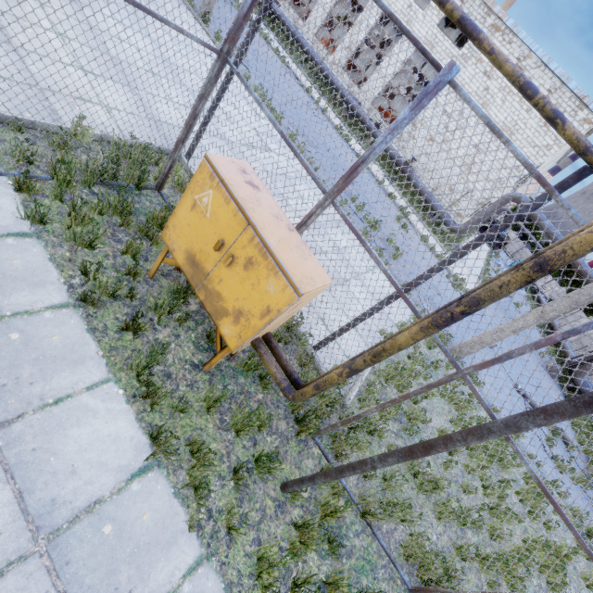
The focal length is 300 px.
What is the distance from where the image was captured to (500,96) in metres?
21.8

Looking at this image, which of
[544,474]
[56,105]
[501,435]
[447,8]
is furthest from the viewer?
[544,474]

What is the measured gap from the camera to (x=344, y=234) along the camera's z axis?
9953mm

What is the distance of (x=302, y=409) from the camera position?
4551 millimetres

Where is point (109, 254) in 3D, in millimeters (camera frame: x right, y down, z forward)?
(-2536, -573, 4027)

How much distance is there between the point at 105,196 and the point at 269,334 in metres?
3.37

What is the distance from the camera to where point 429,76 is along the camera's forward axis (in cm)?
3812

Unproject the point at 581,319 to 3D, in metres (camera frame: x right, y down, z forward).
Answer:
(34.98, 2.79, 36.41)

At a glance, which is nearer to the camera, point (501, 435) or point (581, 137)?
point (501, 435)

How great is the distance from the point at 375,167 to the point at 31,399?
22031 millimetres

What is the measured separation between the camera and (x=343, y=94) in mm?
23531

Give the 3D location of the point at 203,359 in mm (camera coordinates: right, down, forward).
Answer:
(-1278, 859, 4070)

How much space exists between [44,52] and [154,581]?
26.9 ft

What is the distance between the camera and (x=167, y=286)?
394cm

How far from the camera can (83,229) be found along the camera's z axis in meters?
3.65

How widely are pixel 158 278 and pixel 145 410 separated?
73.7 inches

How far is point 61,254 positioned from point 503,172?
2806 centimetres

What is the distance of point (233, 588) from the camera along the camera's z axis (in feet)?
9.55

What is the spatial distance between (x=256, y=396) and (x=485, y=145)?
27.3m

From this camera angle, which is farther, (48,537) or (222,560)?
(222,560)

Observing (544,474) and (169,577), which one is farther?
(544,474)

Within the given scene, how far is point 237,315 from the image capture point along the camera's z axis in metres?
3.29

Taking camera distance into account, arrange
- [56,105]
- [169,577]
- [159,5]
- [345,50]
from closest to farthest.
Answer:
[169,577] → [56,105] → [159,5] → [345,50]
